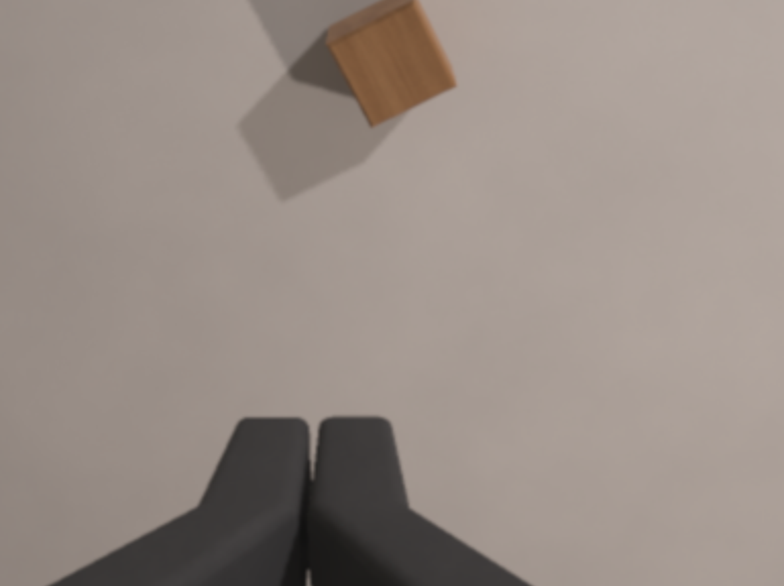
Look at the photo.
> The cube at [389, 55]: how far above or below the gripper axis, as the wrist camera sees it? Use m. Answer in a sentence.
According to the wrist camera, the cube at [389, 55] sits relative to the claw's center line at 0.010 meters up.
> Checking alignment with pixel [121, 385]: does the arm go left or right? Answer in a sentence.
Aligning the TCP with pixel [121, 385] requires a shift to the left.
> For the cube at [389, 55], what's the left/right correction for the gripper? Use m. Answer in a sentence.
To be in line with the cube at [389, 55], the fingertips should slide 0.007 meters right.
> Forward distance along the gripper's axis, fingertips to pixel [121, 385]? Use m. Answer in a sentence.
For the fingertips to be even with pixel [121, 385], the arm must advance 0.196 meters.
